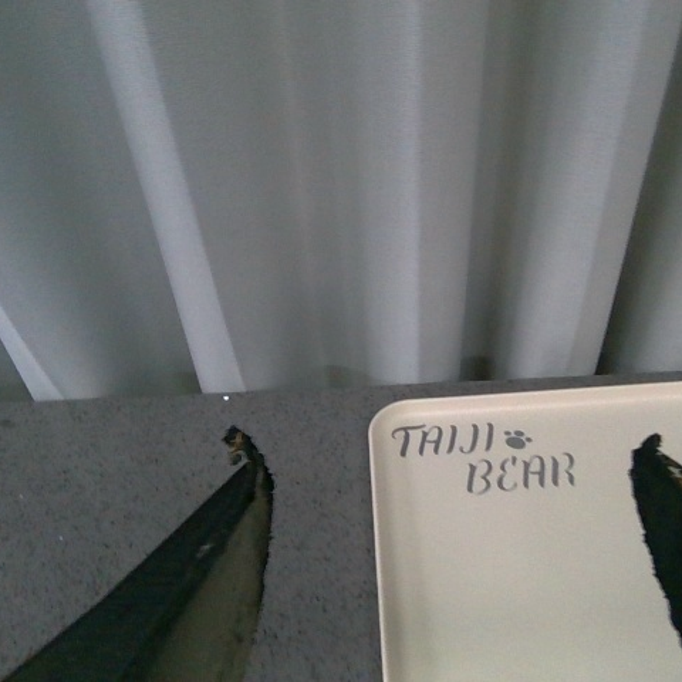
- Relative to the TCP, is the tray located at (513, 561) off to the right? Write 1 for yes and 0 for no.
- 1
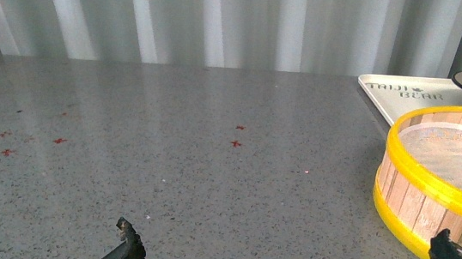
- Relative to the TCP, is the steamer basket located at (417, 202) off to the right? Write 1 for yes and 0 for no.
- 1
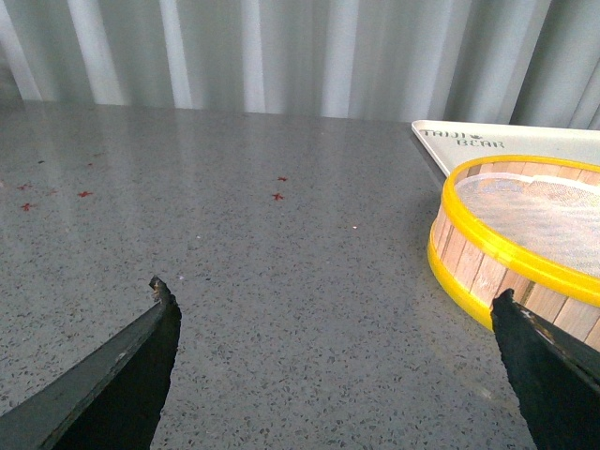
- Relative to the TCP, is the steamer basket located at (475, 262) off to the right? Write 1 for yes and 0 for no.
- 1
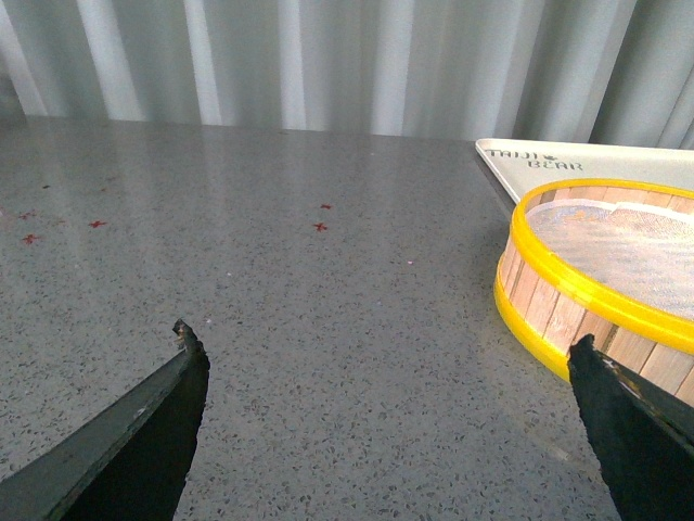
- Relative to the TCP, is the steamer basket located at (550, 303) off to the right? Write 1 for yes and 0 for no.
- 1
